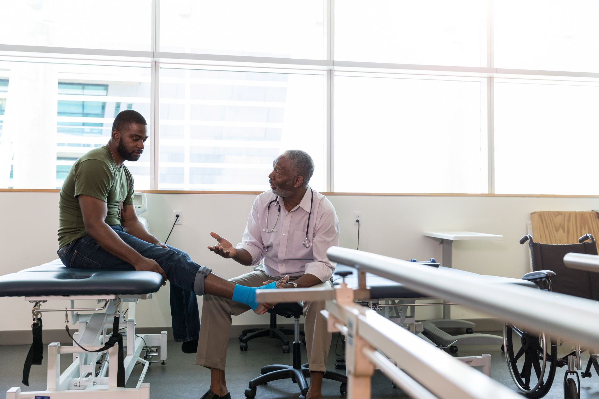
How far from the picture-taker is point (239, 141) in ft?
11.8

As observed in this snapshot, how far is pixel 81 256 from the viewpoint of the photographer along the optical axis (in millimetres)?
2018

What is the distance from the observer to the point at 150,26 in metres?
3.49

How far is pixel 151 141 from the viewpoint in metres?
3.45

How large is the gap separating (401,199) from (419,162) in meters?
0.46

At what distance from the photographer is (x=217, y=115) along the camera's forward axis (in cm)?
358

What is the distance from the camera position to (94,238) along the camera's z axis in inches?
76.5

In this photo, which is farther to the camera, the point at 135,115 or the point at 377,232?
the point at 377,232

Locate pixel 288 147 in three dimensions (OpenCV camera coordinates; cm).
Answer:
(-9, -42, 369)

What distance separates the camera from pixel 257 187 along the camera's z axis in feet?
11.8

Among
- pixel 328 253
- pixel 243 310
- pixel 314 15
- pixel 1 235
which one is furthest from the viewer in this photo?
pixel 314 15

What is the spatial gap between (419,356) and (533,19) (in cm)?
417

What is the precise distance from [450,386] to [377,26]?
145 inches

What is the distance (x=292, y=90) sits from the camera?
12.1ft

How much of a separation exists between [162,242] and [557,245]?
260 cm

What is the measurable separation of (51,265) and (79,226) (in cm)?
24

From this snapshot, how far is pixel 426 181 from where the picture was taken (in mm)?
3834

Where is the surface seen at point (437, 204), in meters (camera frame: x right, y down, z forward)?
(1.08, 0.04, 3.60)

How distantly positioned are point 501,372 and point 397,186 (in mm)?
1684

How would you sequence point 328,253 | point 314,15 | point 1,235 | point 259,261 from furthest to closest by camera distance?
1. point 314,15
2. point 1,235
3. point 259,261
4. point 328,253

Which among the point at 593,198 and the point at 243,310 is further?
the point at 593,198

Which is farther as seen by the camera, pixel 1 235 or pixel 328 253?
pixel 1 235

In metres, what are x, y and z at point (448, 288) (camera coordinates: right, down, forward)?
(0.18, 0.11, 0.56)
